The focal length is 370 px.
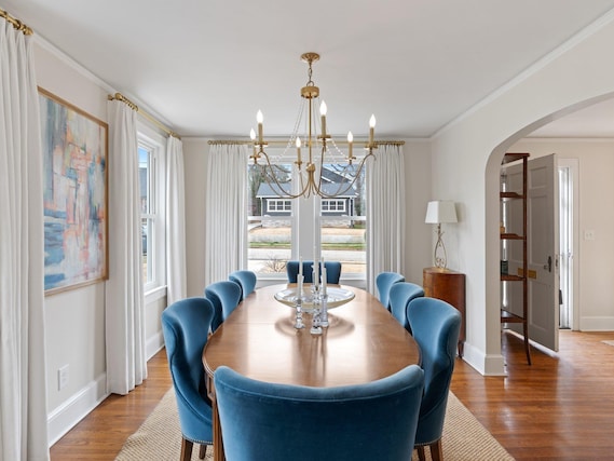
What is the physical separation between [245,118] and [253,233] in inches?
63.6

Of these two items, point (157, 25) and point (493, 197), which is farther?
point (493, 197)

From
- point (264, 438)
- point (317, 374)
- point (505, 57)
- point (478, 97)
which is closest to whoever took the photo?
point (264, 438)

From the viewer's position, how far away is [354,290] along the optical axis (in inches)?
130

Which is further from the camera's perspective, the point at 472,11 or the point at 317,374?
the point at 472,11

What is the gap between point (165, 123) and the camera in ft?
13.6

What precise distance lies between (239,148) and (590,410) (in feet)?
14.1

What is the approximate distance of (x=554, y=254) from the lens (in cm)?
377

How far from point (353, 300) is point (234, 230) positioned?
2237 millimetres

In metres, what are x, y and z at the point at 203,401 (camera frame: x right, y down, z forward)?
(-0.49, 0.81, 1.73)

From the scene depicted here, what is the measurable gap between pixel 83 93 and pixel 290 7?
69.6 inches

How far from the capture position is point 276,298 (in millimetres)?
2577

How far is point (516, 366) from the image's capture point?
360 centimetres

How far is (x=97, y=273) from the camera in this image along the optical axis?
2845 millimetres

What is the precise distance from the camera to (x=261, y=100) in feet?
11.0

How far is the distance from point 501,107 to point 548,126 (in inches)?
61.2

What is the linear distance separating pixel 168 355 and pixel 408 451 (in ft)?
3.68

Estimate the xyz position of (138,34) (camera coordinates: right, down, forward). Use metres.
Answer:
(-1.01, -1.18, 2.19)

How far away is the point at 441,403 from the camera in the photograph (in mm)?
1714

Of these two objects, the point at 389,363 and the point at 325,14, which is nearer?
the point at 389,363

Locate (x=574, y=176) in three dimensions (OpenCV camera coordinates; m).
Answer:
(3.42, -0.69, 4.74)

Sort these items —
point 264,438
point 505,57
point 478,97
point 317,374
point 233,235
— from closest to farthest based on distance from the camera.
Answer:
point 264,438 → point 317,374 → point 505,57 → point 478,97 → point 233,235

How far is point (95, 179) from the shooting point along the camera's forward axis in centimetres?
281
